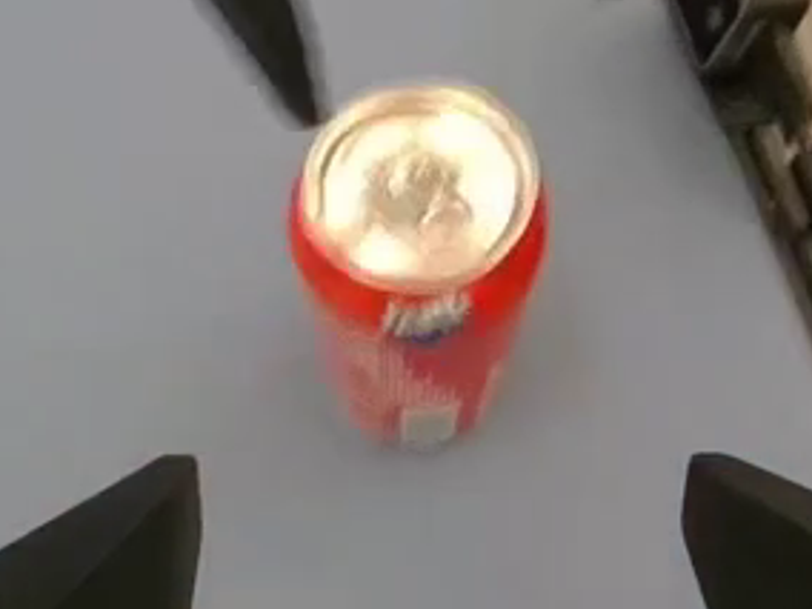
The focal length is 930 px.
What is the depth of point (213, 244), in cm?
33.9
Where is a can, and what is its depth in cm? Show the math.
Position in the image: (416, 255)
Opposite edges: (295, 264), (538, 264)
Size in the image = 538 - 295 = 243 px
Actual size ~ 5.6 cm
Distance = focal length * actual size / size in the image = 930 * 5.6 / 243 = 21.4 cm
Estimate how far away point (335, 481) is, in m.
0.311
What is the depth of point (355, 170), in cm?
21.0
